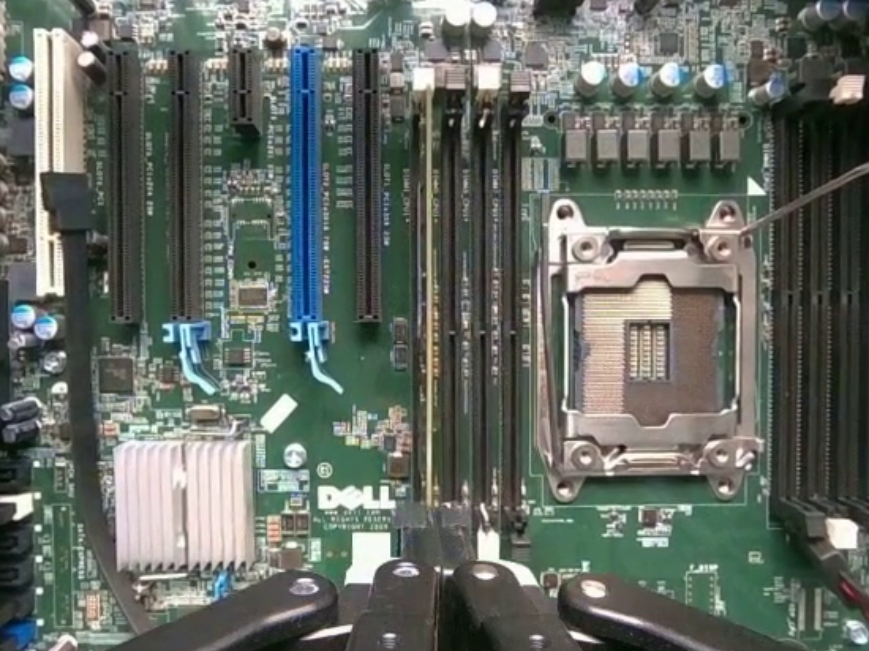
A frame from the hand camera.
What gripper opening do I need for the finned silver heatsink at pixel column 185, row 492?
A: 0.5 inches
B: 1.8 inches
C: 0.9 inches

B

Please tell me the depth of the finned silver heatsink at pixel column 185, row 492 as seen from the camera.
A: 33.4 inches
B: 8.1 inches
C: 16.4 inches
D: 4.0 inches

B

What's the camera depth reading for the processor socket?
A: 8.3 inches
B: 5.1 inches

A

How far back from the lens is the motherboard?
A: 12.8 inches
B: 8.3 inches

B

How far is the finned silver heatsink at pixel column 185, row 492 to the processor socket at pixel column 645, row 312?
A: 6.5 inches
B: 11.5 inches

A

